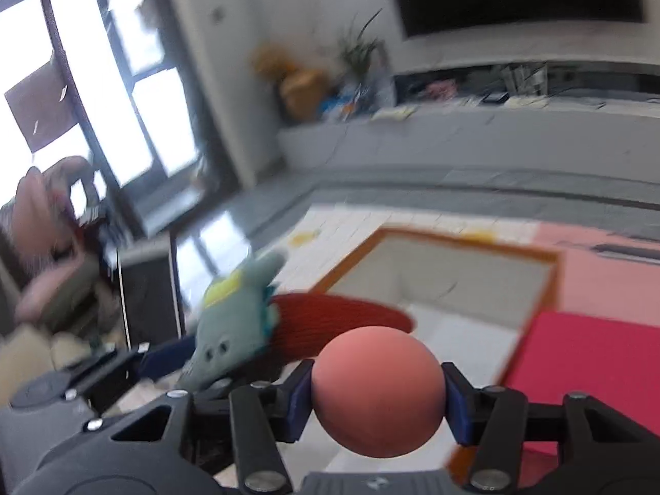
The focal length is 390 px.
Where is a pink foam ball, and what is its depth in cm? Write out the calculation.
Pixel: (378, 385)
Edge pixels: (311, 392), (445, 392)
Span in the image = 445 - 311 = 134 px
Real span ≈ 4.3 cm
Depth = focal length · real span / span in the image = 390 · 4.3 / 134 = 12.5 cm
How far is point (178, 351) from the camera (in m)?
0.190
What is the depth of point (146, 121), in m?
2.133
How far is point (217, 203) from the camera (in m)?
2.534
